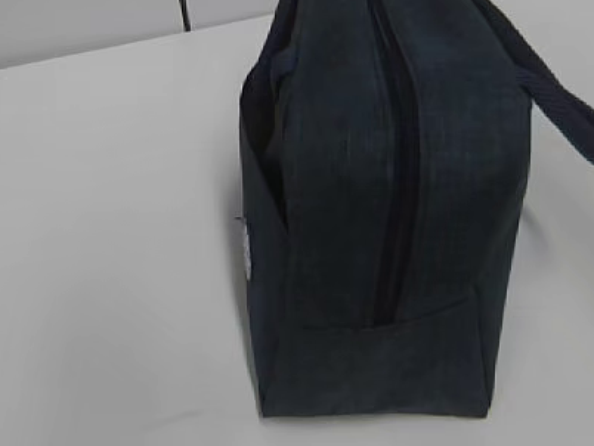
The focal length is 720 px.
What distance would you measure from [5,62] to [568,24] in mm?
505

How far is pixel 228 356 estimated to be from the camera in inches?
16.00

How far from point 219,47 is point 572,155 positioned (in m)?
0.31

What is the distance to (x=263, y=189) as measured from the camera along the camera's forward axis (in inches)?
13.35

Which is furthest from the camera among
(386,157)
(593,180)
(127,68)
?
(127,68)

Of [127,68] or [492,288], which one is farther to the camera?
[127,68]

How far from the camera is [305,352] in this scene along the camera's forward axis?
13.32 inches

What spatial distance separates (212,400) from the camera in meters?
0.39

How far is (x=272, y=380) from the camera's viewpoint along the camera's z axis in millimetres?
354

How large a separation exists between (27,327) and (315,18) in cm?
24.6

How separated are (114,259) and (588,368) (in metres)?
0.28

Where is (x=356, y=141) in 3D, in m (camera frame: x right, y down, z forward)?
(0.023, -0.031, 0.277)

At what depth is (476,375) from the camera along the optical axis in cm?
35.9

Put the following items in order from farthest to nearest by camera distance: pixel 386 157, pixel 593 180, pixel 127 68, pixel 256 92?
pixel 127 68 → pixel 593 180 → pixel 256 92 → pixel 386 157

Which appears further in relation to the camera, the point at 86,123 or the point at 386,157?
the point at 86,123

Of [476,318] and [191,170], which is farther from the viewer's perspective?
[191,170]

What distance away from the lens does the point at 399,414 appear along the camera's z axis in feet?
1.24

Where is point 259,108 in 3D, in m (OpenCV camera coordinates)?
(-0.019, -0.059, 0.368)

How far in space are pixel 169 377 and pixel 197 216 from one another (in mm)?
122

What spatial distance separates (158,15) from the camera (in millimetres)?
661

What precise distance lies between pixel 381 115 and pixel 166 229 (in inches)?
9.18

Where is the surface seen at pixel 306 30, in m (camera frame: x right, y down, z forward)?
(0.004, -0.085, 0.315)

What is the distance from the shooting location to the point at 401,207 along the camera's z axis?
0.28 metres
